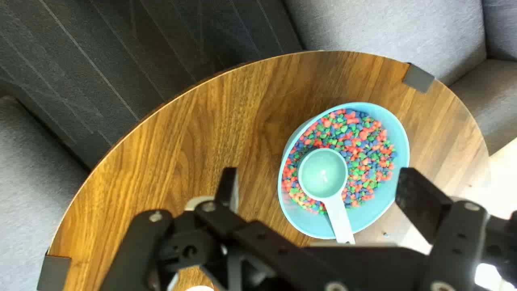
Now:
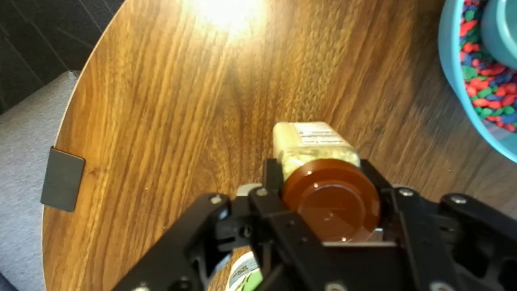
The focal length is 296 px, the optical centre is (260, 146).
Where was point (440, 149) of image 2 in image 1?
hidden
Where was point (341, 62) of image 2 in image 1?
hidden
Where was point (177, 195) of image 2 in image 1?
hidden
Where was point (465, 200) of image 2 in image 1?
on the gripper
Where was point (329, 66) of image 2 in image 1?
hidden
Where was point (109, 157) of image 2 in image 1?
[89, 253]
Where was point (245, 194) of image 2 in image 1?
on the gripper
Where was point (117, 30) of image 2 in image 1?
[93, 181]
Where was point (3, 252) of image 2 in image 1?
out of view
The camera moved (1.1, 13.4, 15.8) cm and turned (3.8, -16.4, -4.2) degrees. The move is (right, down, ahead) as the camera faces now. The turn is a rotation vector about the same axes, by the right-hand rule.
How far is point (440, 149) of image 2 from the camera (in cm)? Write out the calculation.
Same point in image 1: hidden, so can't triangulate
Depth ≈ 23.3 cm
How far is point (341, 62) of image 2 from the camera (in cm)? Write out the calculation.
Same point in image 1: hidden, so can't triangulate
Depth ≈ 21.5 cm
